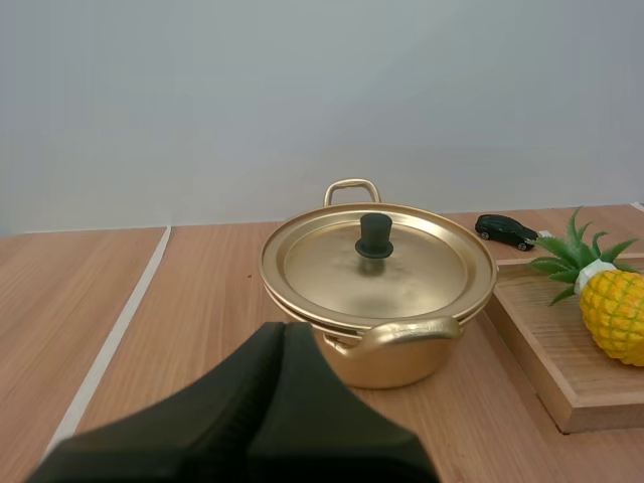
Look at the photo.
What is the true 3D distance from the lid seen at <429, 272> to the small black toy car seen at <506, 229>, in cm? 20.9 cm.
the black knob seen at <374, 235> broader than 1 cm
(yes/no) Yes.
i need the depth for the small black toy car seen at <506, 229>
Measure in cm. 43.5 cm.
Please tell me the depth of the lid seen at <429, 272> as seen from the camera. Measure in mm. 273 mm.
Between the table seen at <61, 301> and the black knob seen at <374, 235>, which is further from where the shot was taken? The table.
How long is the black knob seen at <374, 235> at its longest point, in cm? 3.2 cm.
